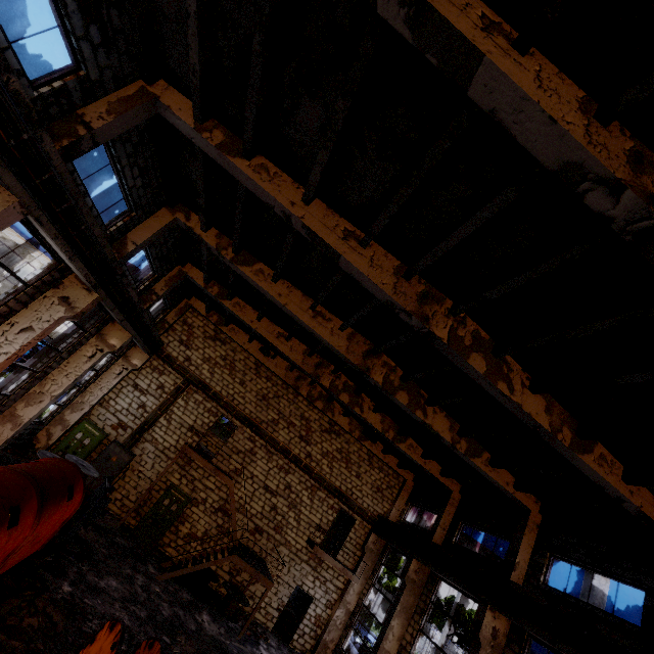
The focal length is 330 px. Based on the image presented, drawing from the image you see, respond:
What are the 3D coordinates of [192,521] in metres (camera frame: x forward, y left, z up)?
(16.61, 6.83, -9.89)

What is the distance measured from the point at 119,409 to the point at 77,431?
1914mm

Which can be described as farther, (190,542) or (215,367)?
(215,367)

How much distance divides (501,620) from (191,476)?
14.5 m

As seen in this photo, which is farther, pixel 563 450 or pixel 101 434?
pixel 101 434

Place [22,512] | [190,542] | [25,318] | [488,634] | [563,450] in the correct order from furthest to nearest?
[190,542] → [488,634] → [25,318] → [563,450] → [22,512]

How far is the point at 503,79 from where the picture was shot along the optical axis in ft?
12.1

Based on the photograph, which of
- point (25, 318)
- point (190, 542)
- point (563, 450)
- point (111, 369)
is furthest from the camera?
point (111, 369)

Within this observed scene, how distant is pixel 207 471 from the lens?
1747cm

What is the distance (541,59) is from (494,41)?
73cm

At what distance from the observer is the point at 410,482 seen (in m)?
20.4

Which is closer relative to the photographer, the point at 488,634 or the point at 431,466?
the point at 488,634

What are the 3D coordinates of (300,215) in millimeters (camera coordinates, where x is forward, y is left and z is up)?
(7648, 609, 2617)

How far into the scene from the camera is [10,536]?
6820 mm

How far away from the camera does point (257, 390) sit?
19.5 m

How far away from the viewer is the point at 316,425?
20.0 metres

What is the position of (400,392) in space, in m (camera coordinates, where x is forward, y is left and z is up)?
(12.15, -2.71, -2.45)

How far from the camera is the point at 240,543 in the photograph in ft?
54.9

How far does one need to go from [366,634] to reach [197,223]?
41.7 m

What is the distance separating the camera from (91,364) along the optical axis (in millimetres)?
13195

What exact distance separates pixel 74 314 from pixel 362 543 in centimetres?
1844

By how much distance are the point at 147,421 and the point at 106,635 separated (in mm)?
12149

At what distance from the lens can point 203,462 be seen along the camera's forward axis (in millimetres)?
16297
